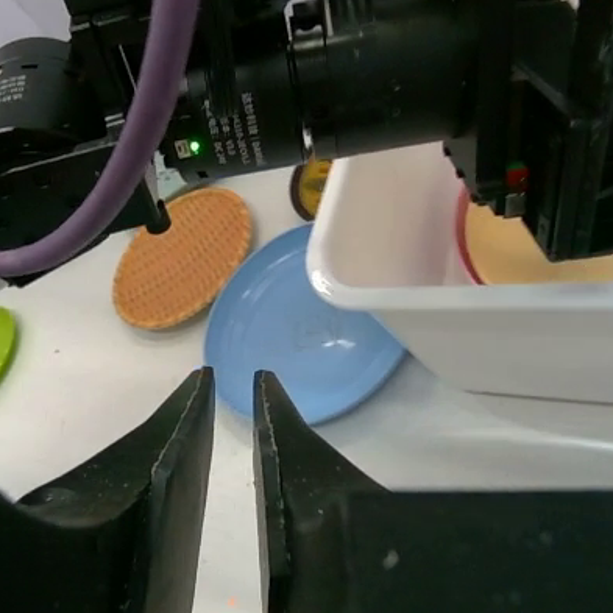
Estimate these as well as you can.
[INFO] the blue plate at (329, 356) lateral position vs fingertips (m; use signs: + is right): 0.063
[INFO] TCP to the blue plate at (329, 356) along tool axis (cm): 20.7
